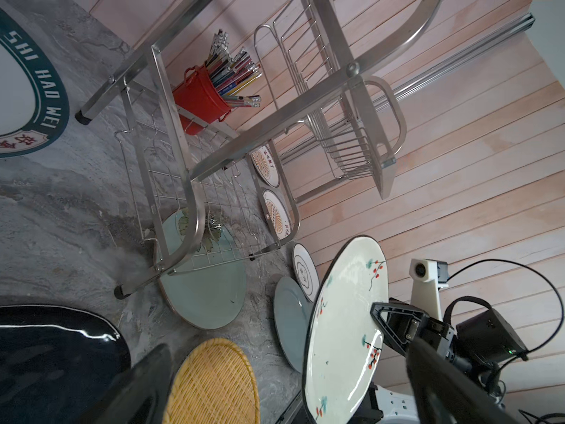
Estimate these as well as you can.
From the lens, the spot at pixel (510, 205) is about 720 mm away.
In this image, the depth of the spot at pixel (254, 53) is roughly 614 mm.
The nearer to the camera, of the spot at pixel (410, 26) and the spot at pixel (508, 133), is the spot at pixel (410, 26).
The z-distance from the camera to the spot at pixel (548, 138) is 704 mm.
